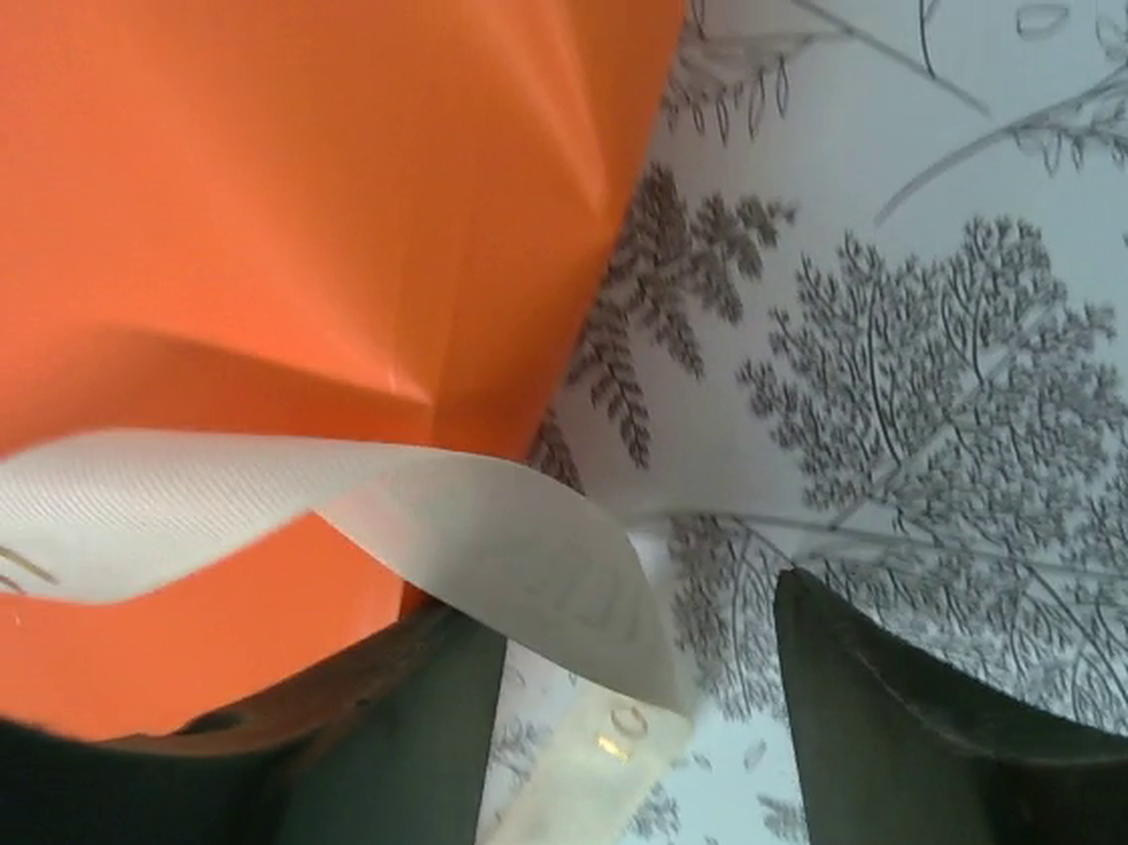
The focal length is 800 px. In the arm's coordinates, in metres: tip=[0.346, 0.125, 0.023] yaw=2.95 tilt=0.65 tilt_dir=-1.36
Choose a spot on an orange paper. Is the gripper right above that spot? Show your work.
Orange paper: at (293, 216)
Spot straight below the gripper: (657, 560)
Error right in the image: about -0.036 m
Error up in the image: about 0.064 m
Image right, in the arm's axes = (cos(yaw), sin(yaw)) = (cos(2.95), sin(2.95)) = (-0.982, 0.190)
Image up, in the arm's axes = (-sin(yaw), cos(yaw)) = (-0.190, -0.982)
Move = error right * image right + error up * image up = -0.036 * (-0.982, 0.190) + 0.064 * (-0.190, -0.982) = (0.023, -0.070) m
Target = tip + move = (0.346, 0.125) + (0.023, -0.070) = (0.369, 0.055) m
Length of the move = sqrt(0.023^2 + (-0.070)^2) = 0.074 m
Lined up (within 0.02 m)? 0.074 >= 0.02, so no
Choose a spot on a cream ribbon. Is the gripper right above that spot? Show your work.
Cream ribbon: at (118, 513)
Spot straight below the gripper: (657, 560)
Error right in the image: about -0.046 m
Error up in the image: about 0.030 m
Image right, in the arm's axes = (cos(yaw), sin(yaw)) = (cos(2.95), sin(2.95)) = (-0.982, 0.190)
Image up, in the arm's axes = (-sin(yaw), cos(yaw)) = (-0.190, -0.982)
Move = error right * image right + error up * image up = -0.046 * (-0.982, 0.190) + 0.030 * (-0.190, -0.982) = (0.039, -0.038) m
Target = tip + move = (0.346, 0.125) + (0.039, -0.038) = (0.385, 0.087) m
Length of the move = sqrt(0.039^2 + (-0.038)^2) = 0.054 m
Lined up (within 0.02 m)? 0.054 >= 0.02, so no
